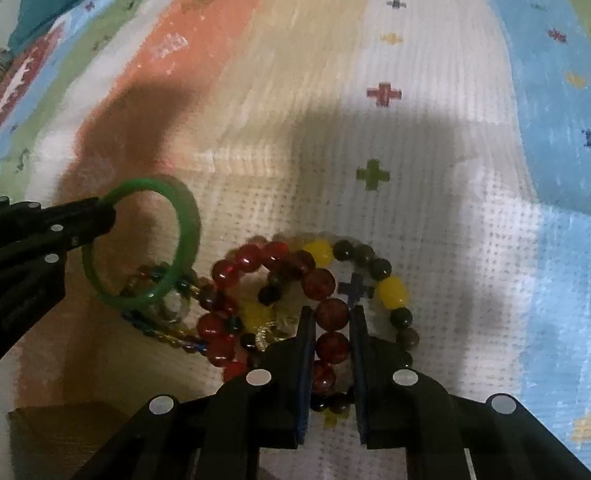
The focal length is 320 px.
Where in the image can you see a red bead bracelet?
(332, 312)

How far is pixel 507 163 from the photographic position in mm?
131

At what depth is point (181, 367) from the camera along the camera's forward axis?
14.3cm

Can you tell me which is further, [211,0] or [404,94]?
[211,0]

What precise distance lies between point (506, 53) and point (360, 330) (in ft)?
0.68

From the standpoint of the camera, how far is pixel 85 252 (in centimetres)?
14.9

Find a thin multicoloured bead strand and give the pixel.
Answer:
(168,332)

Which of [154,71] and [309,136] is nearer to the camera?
[309,136]

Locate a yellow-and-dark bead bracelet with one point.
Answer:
(392,292)

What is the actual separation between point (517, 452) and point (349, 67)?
0.20 meters

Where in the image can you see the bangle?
(188, 225)

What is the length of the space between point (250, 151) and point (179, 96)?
84mm

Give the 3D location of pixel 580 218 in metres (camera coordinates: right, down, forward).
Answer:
(0.143, -0.012, 0.112)

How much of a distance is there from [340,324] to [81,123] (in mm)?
260

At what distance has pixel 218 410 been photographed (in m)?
0.07

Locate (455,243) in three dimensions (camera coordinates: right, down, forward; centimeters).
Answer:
(7.0, 0.2, 12.8)

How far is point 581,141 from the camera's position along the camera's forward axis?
125 millimetres

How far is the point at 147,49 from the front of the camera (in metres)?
0.23

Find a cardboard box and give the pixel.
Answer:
(65, 441)

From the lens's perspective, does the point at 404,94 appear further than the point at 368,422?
Yes

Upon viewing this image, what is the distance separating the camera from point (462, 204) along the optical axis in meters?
0.13

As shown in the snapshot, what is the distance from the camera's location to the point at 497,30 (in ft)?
0.54
